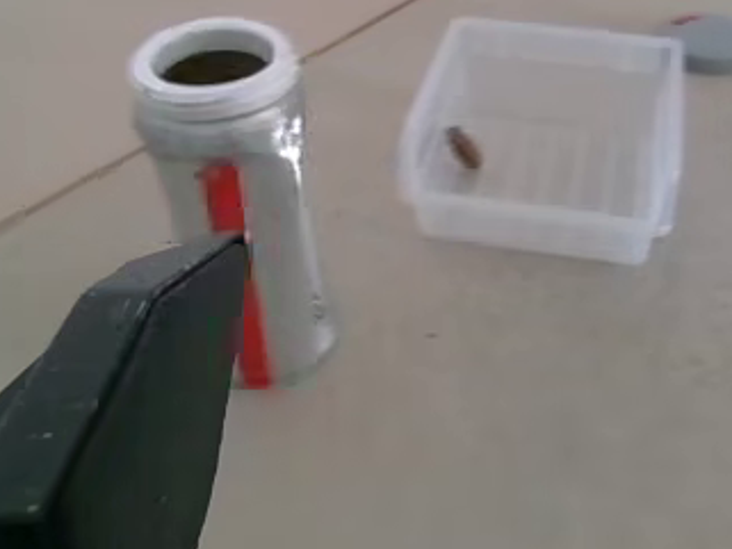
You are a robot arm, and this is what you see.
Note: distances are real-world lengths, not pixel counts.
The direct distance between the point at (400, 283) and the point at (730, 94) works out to 0.197 metres.
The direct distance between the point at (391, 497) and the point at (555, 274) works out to 0.108 metres.
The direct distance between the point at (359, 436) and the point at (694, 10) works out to 0.327 metres.
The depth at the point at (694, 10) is 0.469 metres.
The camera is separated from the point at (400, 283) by 0.326 metres.
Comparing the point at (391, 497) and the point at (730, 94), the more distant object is the point at (730, 94).
